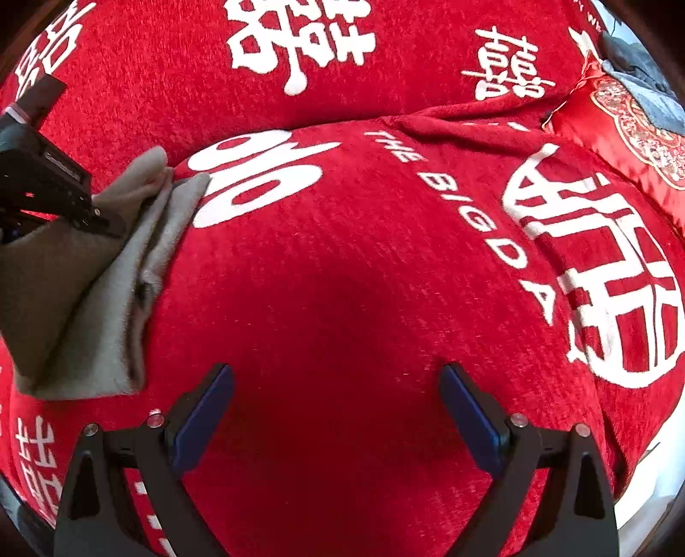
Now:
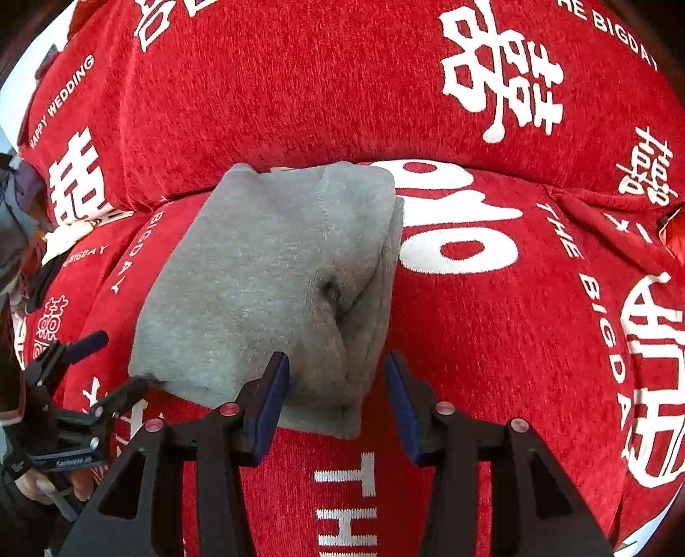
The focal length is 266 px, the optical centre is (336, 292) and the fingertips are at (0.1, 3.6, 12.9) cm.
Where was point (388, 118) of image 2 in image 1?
[192, 110]
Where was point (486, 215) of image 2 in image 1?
[293, 157]
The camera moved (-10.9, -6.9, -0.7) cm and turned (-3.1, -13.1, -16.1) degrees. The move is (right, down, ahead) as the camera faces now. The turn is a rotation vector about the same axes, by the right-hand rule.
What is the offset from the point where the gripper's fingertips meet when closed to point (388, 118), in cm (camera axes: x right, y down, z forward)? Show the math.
Same point in image 1: (192, 110)
Lens distortion: too large to triangulate
Depth by eye: about 24.9 cm
Right of the camera: about 5.9 cm
Down from the camera: about -19.6 cm
Offset = (right, down, depth) - fingertips = (5.9, -19.6, 24.9) - (0.1, 3.6, 12.9) = (5.8, -23.2, 12.0) cm
Between the fingers? no
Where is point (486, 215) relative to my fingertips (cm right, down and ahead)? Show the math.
Same point in image 1: (293, 157)
Lens distortion: too large to triangulate
Depth by eye: about 24.3 cm
Right of the camera: about 16.2 cm
Down from the camera: about -8.2 cm
Offset = (right, down, depth) - fingertips = (16.2, -8.2, 24.3) - (0.1, 3.6, 12.9) = (16.1, -11.8, 11.4) cm
Between the fingers? no
